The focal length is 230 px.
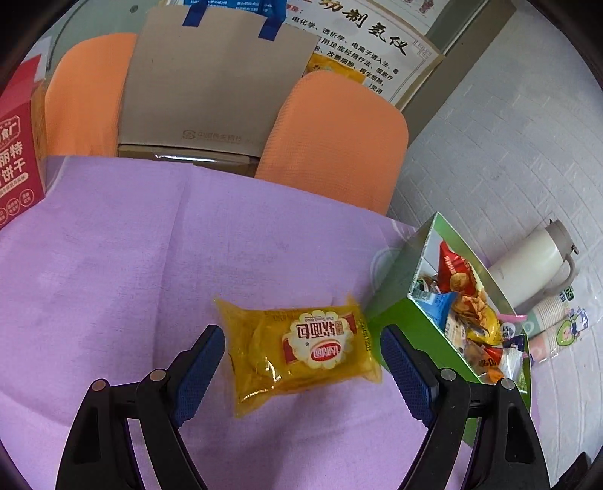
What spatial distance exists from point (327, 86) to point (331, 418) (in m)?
0.55

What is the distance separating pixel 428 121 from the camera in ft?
2.39

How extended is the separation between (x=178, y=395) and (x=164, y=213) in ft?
0.53

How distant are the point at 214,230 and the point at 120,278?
89mm

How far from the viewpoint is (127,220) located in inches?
5.90

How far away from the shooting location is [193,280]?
0.15 m

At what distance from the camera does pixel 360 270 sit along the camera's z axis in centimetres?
23.8

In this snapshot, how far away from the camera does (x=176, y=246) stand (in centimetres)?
16.1

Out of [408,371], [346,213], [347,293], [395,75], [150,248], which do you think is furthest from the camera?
[395,75]

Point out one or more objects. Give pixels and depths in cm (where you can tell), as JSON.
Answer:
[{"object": "white brick-pattern wall", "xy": [501, 151]}, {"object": "creased lilac cloth", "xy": [150, 264], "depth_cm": 14.3}]

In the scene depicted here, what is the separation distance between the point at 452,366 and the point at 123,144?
0.74 metres

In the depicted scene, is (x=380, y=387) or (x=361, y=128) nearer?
(x=380, y=387)

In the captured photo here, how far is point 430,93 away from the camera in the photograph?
0.62m

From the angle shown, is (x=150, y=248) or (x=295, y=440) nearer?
(x=295, y=440)

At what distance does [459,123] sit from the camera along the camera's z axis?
597 millimetres

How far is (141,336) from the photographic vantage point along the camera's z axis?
0.12 m

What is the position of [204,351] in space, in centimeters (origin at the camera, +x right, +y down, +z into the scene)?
(-4.2, 3.7, 8.7)

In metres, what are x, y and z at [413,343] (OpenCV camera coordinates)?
(0.080, 0.056, 0.147)
